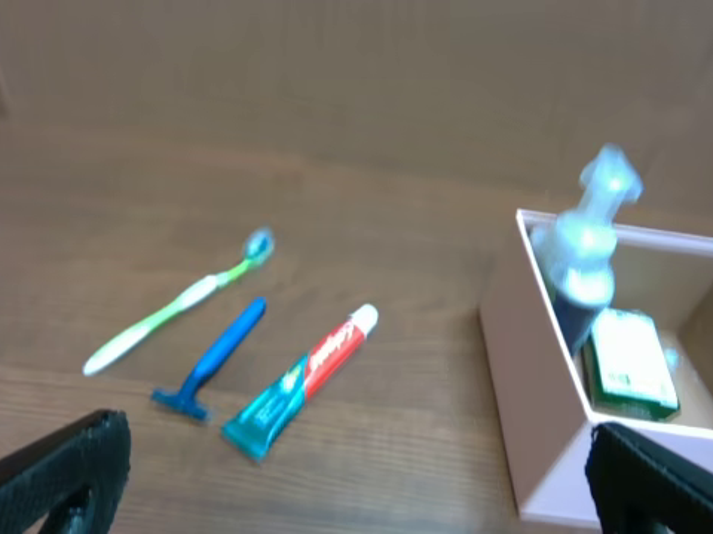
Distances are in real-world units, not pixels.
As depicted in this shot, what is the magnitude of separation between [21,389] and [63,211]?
218mm

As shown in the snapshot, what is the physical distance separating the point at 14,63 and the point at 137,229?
0.306m

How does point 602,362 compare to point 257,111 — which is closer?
point 602,362

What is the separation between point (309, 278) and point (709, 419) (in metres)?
0.336

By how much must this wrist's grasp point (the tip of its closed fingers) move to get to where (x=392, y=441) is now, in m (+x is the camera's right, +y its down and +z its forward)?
(0.025, 0.081, 0.222)

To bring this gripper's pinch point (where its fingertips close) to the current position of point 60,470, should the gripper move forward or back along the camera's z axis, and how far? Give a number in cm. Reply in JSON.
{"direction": "back", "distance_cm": 2.1}

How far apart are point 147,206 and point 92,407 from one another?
244mm

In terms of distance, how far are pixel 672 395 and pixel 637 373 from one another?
0.083 feet

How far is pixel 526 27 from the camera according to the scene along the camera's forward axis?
0.517 meters

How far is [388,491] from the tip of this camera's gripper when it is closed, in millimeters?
220

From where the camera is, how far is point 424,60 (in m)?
0.544

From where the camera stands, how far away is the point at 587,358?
1.248ft

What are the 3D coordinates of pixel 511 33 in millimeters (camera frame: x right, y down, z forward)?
(169, -254, 522)

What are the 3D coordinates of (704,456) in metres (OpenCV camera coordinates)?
(0.164, 0.089, 0.224)

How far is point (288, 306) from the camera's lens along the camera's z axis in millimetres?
405

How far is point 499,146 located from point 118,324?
47.5 centimetres

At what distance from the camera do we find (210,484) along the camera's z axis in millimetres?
279

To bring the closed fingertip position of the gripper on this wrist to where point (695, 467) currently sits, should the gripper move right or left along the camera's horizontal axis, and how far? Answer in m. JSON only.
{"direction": "right", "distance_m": 0.052}

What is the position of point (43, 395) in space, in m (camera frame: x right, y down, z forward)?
(-0.203, 0.083, 0.310)

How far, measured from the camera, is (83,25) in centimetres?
54.0

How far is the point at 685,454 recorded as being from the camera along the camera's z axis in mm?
224

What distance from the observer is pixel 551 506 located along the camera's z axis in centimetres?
27.9

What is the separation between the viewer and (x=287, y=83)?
569 mm

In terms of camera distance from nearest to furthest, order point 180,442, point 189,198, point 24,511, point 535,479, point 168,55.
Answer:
point 24,511 < point 535,479 < point 180,442 < point 189,198 < point 168,55

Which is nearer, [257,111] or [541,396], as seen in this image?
[541,396]

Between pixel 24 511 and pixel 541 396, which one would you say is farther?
pixel 541 396

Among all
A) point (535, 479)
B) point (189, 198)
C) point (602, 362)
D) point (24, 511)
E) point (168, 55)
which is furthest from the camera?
point (168, 55)
